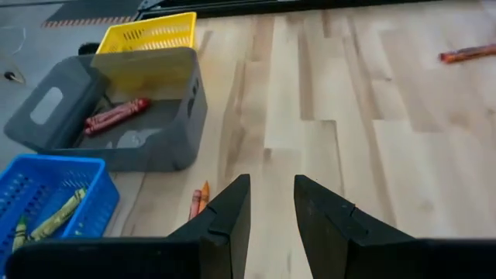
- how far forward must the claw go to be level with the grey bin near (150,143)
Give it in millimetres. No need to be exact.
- 137 millimeters.
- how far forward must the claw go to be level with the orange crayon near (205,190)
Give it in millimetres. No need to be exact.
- 143 millimeters.
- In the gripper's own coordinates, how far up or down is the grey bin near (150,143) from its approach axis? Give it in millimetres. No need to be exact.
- Down by 31 millimeters.
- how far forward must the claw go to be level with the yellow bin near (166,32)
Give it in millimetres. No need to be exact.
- 376 millimeters.
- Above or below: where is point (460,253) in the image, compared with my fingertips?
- Below.
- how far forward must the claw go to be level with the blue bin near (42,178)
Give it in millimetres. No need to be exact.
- 158 millimeters.
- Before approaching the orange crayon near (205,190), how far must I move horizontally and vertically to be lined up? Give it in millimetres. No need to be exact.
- Left by 59 millimeters, then down by 88 millimeters.
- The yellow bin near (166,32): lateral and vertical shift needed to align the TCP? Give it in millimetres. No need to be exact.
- Left by 158 millimeters, then up by 86 millimeters.
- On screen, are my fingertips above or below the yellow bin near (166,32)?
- Below.
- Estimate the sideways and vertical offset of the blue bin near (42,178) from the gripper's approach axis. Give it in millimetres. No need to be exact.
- Left by 252 millimeters, then down by 83 millimeters.
